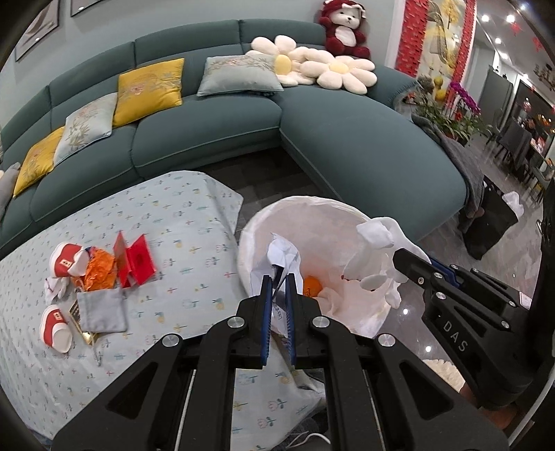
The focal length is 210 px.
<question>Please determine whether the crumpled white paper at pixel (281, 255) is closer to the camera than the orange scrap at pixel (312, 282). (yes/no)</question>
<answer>Yes</answer>
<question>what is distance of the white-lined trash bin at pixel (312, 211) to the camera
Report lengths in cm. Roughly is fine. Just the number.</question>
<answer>40</answer>
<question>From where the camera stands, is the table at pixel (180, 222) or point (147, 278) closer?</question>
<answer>point (147, 278)</answer>
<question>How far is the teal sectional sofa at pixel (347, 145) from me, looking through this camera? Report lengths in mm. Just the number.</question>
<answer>644</answer>
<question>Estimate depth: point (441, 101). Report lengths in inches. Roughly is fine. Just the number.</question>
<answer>61</answer>
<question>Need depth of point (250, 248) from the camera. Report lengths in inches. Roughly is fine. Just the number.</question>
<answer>12</answer>
